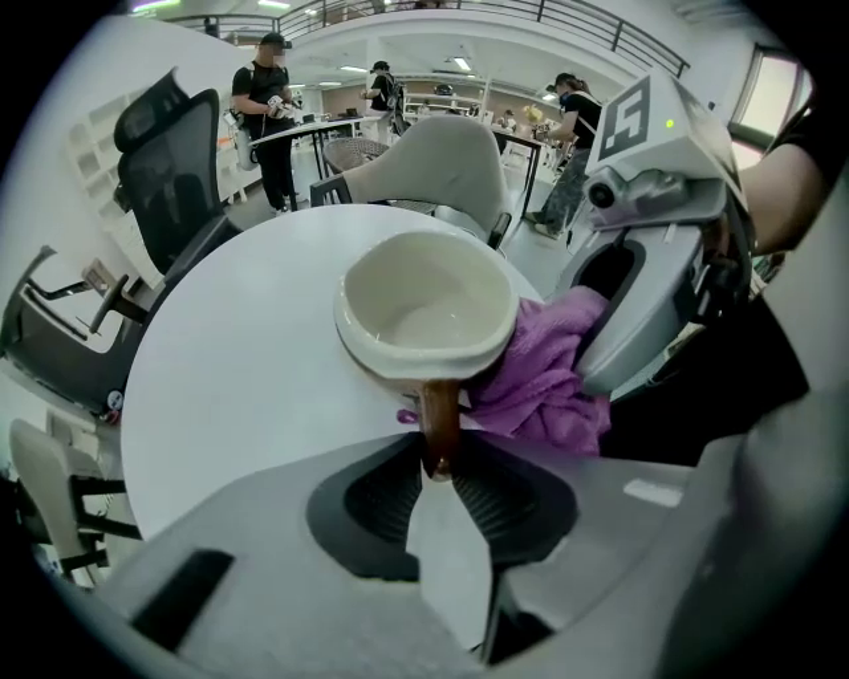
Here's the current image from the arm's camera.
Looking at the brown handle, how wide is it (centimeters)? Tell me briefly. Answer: Somewhere near 1.9 centimetres.
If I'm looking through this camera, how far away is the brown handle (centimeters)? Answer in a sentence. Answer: I'd estimate 9.5 centimetres.
